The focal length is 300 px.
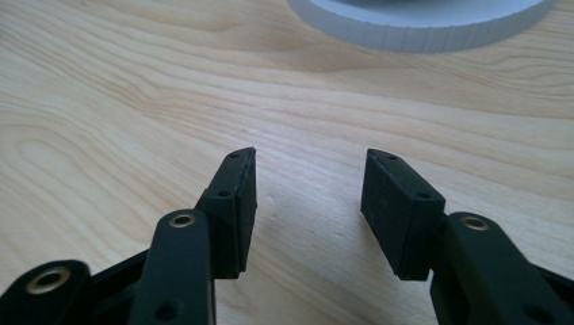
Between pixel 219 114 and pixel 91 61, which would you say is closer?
pixel 219 114

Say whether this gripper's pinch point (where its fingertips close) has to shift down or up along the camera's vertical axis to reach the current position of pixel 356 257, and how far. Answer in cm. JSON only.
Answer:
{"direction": "down", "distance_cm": 2.8}

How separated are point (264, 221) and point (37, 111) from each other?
15.2 cm

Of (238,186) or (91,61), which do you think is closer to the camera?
(238,186)

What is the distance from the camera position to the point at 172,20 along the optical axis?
7.79 inches

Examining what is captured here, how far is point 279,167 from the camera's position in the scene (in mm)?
128

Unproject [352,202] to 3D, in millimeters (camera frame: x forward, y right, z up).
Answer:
(115, 26, -16)

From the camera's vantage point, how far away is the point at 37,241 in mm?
124

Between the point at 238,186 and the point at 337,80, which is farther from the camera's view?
the point at 337,80

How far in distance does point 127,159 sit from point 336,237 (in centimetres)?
10.4

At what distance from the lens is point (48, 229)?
0.13 meters

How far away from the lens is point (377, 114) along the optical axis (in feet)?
0.45

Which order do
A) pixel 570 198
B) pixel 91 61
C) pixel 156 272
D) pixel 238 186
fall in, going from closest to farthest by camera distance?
pixel 156 272, pixel 238 186, pixel 570 198, pixel 91 61

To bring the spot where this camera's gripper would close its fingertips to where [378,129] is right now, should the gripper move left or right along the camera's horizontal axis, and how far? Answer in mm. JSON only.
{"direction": "right", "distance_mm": 32}

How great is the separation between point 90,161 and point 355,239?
0.13 m

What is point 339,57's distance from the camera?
15.9 cm

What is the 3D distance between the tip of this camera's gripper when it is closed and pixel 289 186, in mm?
13

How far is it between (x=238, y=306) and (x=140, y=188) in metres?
0.07

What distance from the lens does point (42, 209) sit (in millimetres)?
132

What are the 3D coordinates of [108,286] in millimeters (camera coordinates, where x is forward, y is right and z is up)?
(62, -37, -26)

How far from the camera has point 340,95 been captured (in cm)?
14.5

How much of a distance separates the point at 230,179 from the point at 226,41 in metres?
0.13

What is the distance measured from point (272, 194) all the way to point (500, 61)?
13.0 centimetres

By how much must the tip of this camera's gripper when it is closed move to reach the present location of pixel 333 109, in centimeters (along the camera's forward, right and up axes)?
(2.9, 1.4, 3.2)

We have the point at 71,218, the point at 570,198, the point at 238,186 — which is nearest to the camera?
the point at 238,186

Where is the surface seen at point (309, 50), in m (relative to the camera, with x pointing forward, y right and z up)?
(0.165, 0.013, 0.063)

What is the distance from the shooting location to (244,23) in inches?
7.32
